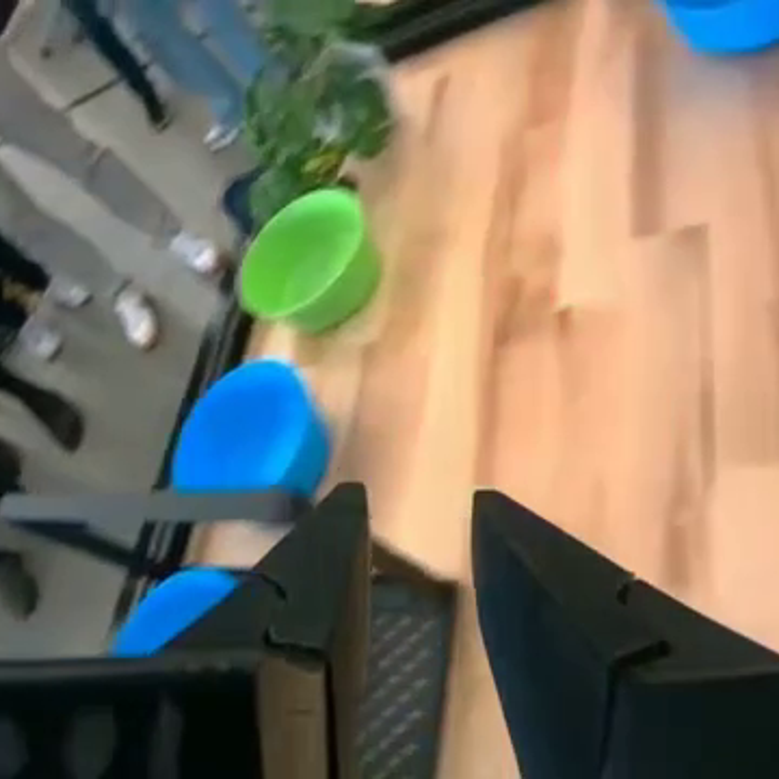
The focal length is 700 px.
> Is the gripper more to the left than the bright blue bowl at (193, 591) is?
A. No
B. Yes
A
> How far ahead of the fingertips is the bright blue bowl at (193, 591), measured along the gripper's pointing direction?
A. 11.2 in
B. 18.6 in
A
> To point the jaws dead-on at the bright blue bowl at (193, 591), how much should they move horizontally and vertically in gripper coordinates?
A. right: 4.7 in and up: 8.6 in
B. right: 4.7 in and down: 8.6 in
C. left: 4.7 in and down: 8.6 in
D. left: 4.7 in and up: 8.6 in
C
